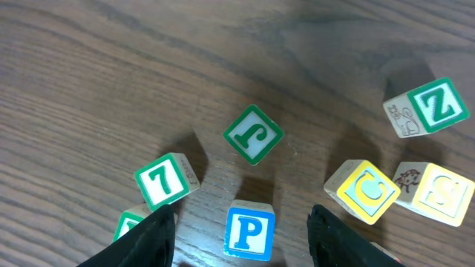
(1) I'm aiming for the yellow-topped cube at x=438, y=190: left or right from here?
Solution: right
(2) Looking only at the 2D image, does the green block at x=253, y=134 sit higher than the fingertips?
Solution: yes
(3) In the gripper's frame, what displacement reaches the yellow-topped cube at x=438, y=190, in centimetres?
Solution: right by 12.2, down by 2.3 and forward by 4.5
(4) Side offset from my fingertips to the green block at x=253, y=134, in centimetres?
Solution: right by 1.0
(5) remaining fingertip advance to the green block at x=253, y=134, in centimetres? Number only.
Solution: 7.0
